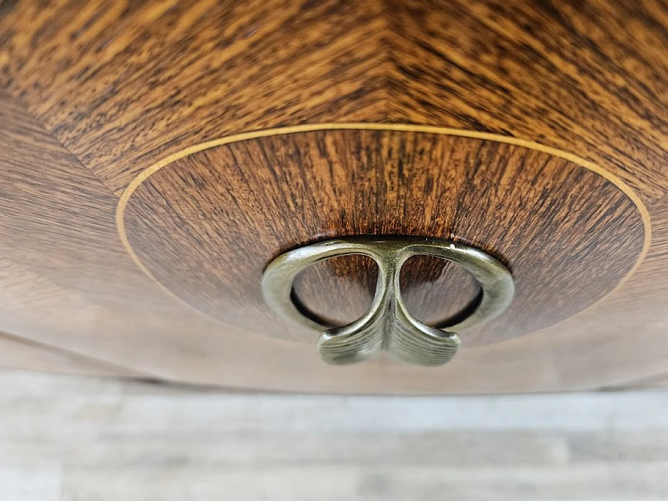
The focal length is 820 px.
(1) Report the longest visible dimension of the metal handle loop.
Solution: about 2.8 inches
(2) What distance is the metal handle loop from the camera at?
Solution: about 8.8 inches
